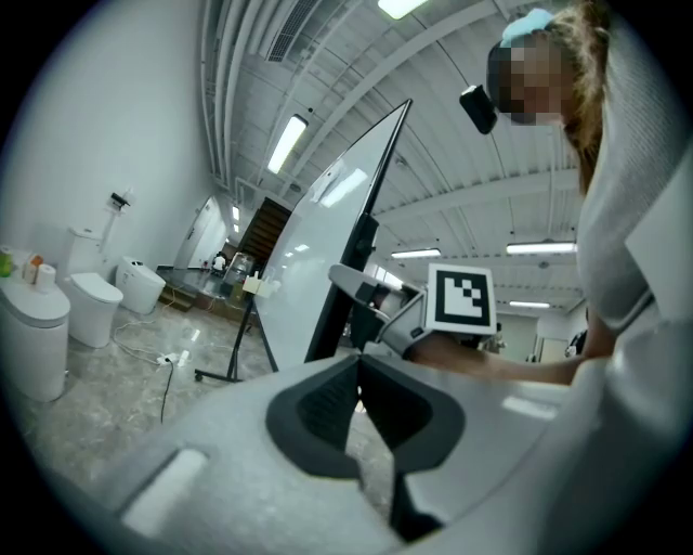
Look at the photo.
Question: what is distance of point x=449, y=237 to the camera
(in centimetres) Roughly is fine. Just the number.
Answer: 263

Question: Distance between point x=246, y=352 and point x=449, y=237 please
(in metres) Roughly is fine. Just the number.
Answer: 3.59

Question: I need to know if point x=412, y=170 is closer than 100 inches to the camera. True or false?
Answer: true

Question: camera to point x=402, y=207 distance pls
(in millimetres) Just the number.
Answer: 2362

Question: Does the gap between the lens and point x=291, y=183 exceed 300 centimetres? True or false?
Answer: false

